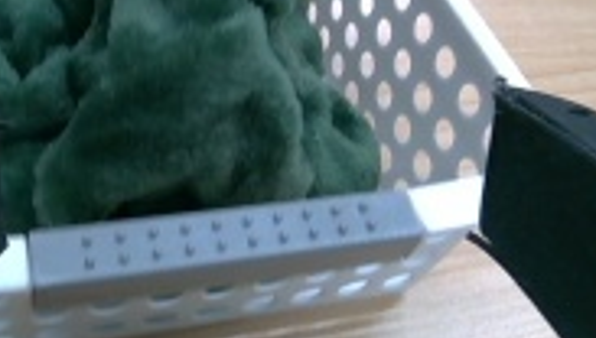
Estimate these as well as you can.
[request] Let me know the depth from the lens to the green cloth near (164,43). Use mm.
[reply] Depth: 148 mm.
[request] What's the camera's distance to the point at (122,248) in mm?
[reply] I'd estimate 134 mm.
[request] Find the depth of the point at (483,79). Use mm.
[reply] 196 mm.
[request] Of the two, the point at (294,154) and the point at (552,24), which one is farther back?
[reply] That would be the point at (552,24).
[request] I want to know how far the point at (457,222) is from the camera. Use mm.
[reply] Around 160 mm.
